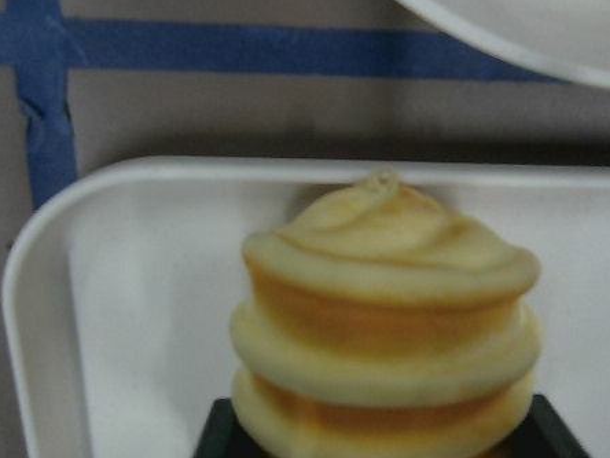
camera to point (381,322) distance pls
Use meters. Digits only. 0.114
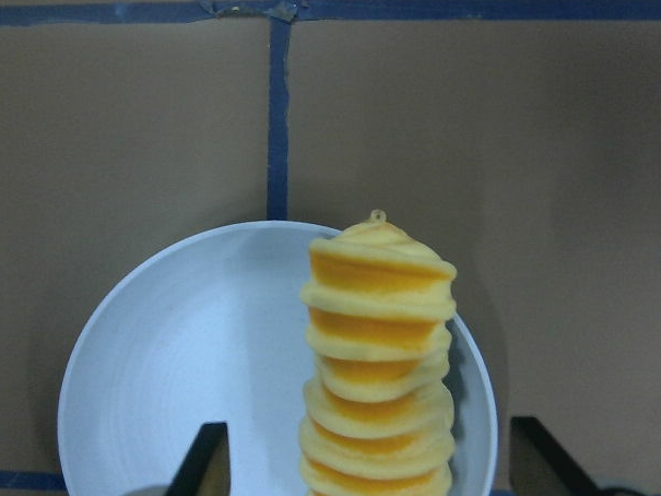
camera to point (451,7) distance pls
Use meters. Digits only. 0.238
